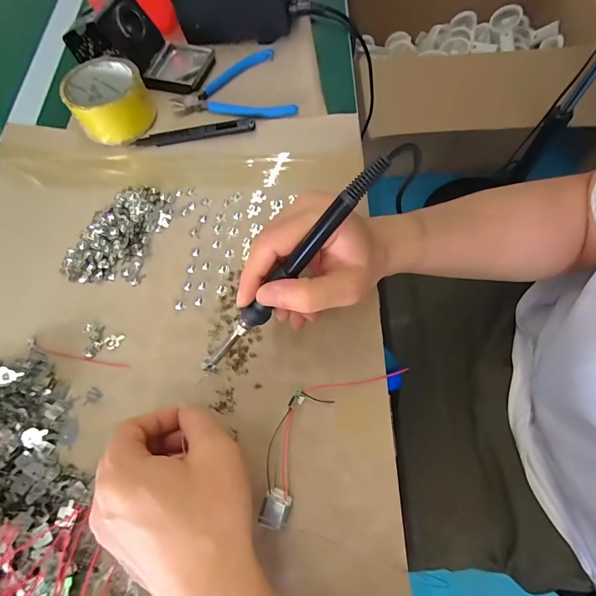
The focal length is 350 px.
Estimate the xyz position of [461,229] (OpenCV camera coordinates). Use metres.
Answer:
(0.138, -0.058, 0.299)

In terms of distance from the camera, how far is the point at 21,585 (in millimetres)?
233

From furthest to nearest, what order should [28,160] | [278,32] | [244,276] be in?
[278,32]
[28,160]
[244,276]

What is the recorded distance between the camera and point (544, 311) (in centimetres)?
41.6

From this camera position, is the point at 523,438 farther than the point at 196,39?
No

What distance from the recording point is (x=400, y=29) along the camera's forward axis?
1323 millimetres

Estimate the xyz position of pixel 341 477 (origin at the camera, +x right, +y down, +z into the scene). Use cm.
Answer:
(3.3, 13.5, 26.7)

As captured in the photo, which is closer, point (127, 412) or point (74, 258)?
point (127, 412)

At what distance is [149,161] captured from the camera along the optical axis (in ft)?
1.29

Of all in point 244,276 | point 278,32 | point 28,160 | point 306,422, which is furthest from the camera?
point 278,32

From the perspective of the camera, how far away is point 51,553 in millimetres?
246

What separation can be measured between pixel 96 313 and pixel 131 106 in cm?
23.0

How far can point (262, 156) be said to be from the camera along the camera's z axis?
0.39 meters

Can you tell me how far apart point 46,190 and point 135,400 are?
10.25 inches

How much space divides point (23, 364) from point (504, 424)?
48.5cm

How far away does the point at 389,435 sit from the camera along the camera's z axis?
0.899ft

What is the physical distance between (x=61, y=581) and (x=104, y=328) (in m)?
0.19

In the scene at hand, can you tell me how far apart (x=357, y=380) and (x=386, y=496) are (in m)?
0.09

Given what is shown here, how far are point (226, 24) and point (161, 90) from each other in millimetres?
120

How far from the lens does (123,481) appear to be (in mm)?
191

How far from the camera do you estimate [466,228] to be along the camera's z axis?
0.30 meters

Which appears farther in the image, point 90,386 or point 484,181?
point 484,181

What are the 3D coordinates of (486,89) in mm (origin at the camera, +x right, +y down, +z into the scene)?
(585, -646, 1092)
